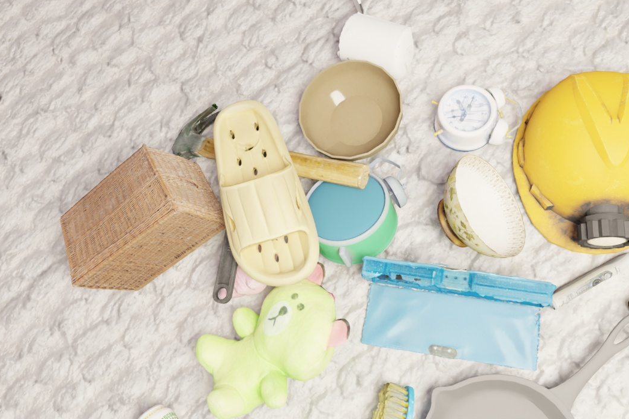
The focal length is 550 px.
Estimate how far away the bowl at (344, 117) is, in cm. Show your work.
Endpoints: (298, 112), (402, 112)
Physical size ≈ 15.2 cm
Apparent size = 402 − 298 = 104 px
Distance = focal length × physical size ÷ apparent size = 550 × 15.2 ÷ 104 = 80.4 cm
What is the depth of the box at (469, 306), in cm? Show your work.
Endpoints: (361, 275), (551, 305)
Physical size ≈ 23.9 cm
Apparent size = √((551 − 361)² + (305 − 275)²) = 192 px
Distance = focal length × physical size ÷ apparent size = 550 × 23.9 ÷ 192 = 68.5 cm
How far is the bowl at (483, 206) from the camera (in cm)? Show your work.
Endpoints: (483, 159), (483, 254)
Physical size ≈ 12.4 cm
Apparent size = 254 − 159 = 95 px
Distance = focal length × physical size ÷ apparent size = 550 × 12.4 ÷ 95 = 71.8 cm
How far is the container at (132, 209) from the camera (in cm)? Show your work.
Endpoints: (70, 277), (206, 178)
Physical size ≈ 22.9 cm
Apparent size = √((206 − 70)² + (277 − 178)²) = 168 px
Distance = focal length × physical size ÷ apparent size = 550 × 22.9 ÷ 168 = 75.0 cm
